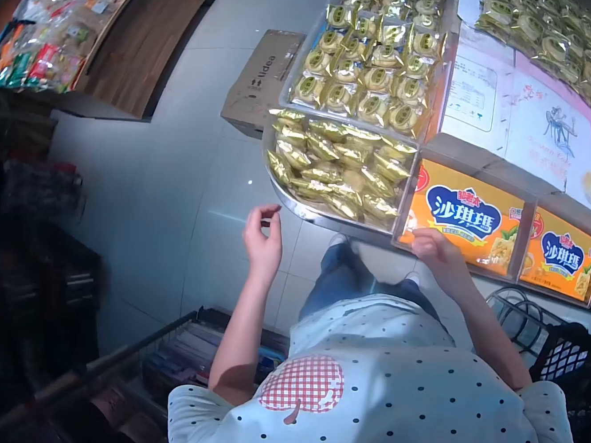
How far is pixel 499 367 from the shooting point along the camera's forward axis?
26.9 centimetres

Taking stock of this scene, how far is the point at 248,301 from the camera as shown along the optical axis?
40.0 centimetres

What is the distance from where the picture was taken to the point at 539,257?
1.399 feet

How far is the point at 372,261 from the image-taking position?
134.8cm

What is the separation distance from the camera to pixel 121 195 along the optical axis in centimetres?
151.3

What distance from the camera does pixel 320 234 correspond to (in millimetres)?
1777

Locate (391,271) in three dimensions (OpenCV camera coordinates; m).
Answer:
(0.487, 0.252, 1.317)

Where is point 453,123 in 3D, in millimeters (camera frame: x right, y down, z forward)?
(251, -169, 377)

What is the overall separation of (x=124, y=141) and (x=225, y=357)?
65.36 inches

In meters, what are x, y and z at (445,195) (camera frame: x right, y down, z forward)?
(0.288, -0.056, 0.473)

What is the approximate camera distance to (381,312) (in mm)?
354

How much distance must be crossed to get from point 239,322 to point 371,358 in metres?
0.233

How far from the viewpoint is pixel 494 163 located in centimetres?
39.8

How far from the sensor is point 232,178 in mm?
1509
